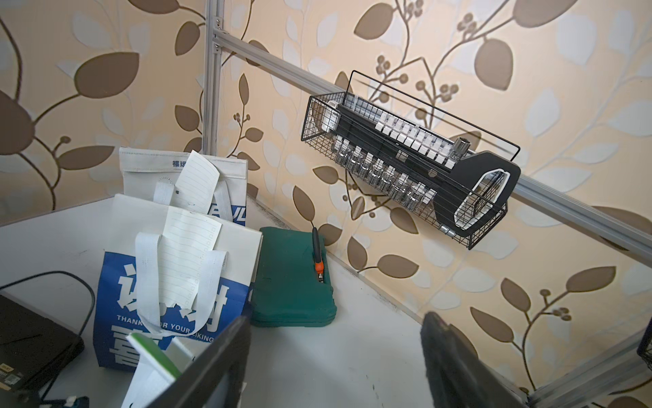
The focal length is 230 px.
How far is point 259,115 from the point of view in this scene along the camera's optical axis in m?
0.716

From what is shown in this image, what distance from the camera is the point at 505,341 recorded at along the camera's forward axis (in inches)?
22.66

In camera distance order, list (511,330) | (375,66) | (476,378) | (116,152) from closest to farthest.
(476,378)
(375,66)
(511,330)
(116,152)

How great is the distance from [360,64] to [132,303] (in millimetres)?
591

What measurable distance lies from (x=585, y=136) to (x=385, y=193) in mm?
346

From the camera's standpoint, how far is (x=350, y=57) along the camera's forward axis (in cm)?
53.5

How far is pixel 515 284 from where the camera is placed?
1.722 feet

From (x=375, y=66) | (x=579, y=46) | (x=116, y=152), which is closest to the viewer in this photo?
(x=579, y=46)

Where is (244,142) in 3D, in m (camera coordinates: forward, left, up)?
(0.780, 0.297, 0.182)

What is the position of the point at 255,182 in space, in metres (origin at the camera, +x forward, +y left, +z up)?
(0.810, 0.268, 0.057)

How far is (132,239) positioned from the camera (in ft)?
1.029

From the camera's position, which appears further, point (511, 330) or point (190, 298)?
point (511, 330)

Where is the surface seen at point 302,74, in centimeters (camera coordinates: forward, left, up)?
(58.9, 7.4, 30.0)

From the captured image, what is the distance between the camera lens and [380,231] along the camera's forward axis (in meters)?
0.637

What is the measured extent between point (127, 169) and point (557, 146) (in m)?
0.730

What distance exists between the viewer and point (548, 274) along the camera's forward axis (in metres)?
0.490

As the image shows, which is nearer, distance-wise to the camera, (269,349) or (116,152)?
(269,349)

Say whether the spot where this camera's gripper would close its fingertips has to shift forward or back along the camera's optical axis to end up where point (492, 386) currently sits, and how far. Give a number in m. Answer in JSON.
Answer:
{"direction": "back", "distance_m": 0.033}

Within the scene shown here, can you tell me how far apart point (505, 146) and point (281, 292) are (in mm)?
534

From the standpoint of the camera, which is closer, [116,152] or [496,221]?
[496,221]

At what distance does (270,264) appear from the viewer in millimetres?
554

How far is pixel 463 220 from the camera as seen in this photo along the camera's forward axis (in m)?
0.375

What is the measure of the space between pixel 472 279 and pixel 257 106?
0.750m

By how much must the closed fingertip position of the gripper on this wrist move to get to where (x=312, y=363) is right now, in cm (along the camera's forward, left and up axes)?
(36.8, 4.0, -26.1)

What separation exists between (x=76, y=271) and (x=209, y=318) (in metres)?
0.356

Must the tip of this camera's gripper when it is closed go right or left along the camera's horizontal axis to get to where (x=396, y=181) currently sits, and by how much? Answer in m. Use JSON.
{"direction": "right", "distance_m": 0.114}

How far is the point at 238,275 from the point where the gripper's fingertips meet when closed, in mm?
280
